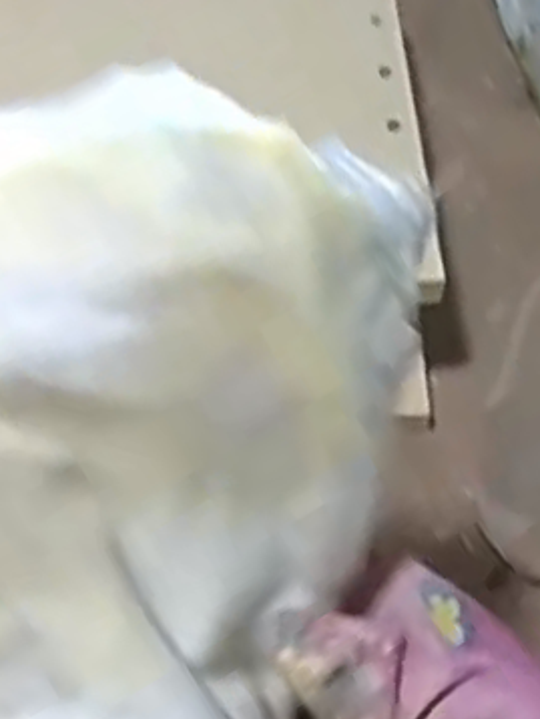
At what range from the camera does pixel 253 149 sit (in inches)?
9.62

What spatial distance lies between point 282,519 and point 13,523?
0.183 feet

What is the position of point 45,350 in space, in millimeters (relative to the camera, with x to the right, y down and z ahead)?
(-40, -1, 221)

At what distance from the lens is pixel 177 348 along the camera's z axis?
22.8cm

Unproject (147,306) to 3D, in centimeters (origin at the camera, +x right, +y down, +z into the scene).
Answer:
(-2.2, -0.9, 22.6)

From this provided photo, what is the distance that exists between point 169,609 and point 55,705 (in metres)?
0.031

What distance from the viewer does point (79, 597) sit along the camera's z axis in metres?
0.220

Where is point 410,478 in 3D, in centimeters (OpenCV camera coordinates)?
(6.0, 5.2, 51.9)

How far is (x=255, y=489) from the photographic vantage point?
0.790ft

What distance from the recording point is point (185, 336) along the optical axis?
0.228m

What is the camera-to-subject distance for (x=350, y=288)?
9.66 inches

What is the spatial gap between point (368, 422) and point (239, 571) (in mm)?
40

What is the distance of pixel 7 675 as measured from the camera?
0.739 feet

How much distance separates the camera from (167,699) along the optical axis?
22.6 cm

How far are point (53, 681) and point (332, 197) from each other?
0.107 meters

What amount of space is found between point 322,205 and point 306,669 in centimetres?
9.1

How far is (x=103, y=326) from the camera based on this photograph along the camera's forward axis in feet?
0.733

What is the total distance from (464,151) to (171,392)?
42.5 centimetres
